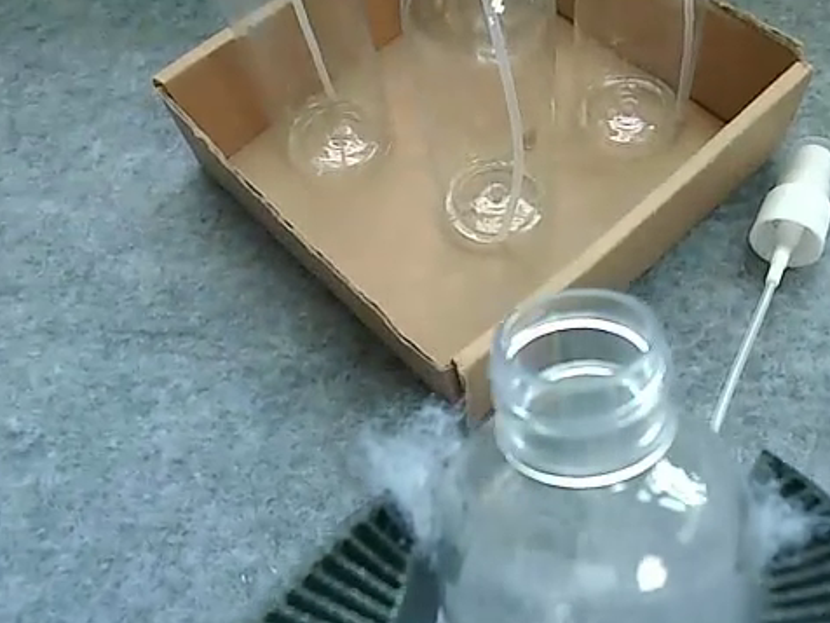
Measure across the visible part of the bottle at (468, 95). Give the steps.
Physical span ≈ 4.1 cm
Opposite edges: (417, 95), (553, 95)
Span in the image = 553 - 417 = 136 px
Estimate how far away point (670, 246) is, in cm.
26.1
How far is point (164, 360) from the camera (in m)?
0.26
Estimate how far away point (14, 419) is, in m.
0.25
